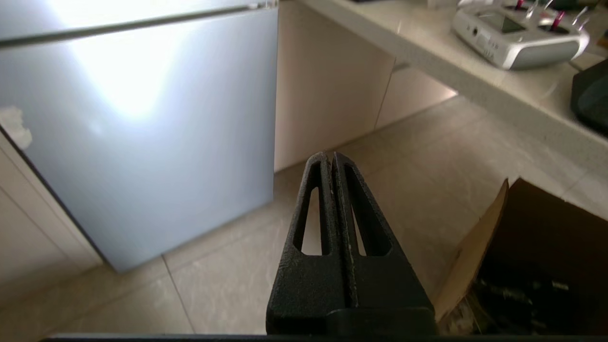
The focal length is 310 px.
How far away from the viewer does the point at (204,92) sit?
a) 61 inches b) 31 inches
b) 31 inches
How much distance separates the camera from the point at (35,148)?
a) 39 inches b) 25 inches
b) 25 inches
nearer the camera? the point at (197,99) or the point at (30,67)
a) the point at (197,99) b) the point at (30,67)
b) the point at (30,67)
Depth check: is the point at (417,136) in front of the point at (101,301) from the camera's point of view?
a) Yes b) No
b) No
